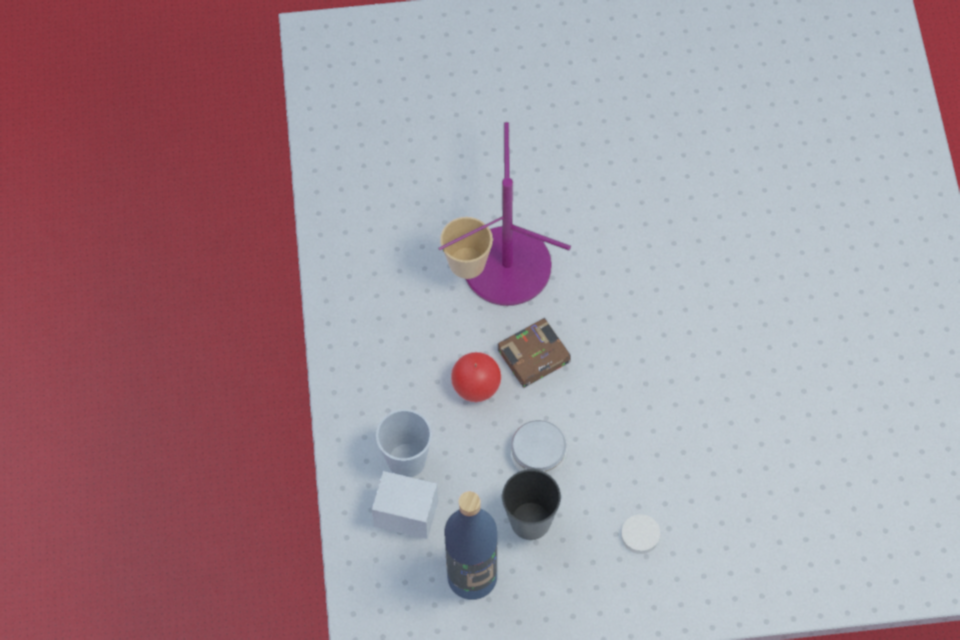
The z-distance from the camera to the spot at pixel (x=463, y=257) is 3.3 m.
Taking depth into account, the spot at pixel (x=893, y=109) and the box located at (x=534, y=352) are 0.8 m apart.
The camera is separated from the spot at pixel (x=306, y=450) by 4.3 m.
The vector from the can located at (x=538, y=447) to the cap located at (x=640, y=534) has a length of 0.2 m.
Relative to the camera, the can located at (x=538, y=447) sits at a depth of 3.3 m.
